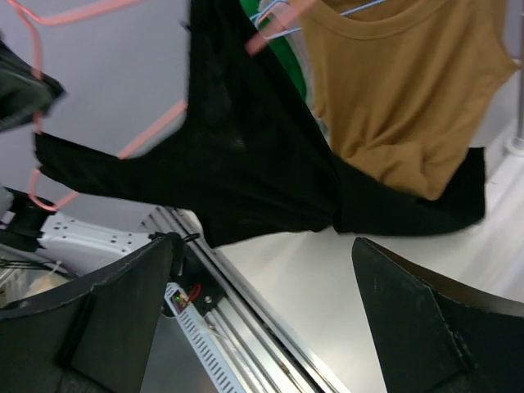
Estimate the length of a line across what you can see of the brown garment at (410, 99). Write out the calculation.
Real size ≈ 27.0 cm
Endpoints: (315, 99), (490, 99)
Size in pixels = 490 - 315 = 175 px
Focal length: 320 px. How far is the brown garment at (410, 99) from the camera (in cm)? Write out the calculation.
Distance = focal length × real size / size in pixels = 320 × 27.0 / 175 = 49.4 cm
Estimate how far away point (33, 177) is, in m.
0.724
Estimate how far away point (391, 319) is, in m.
0.104
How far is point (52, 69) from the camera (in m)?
0.658
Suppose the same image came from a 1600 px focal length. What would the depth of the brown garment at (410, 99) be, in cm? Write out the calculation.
Distance = focal length × real size / size in pixels = 1600 × 27.0 / 175 = 246.9 cm
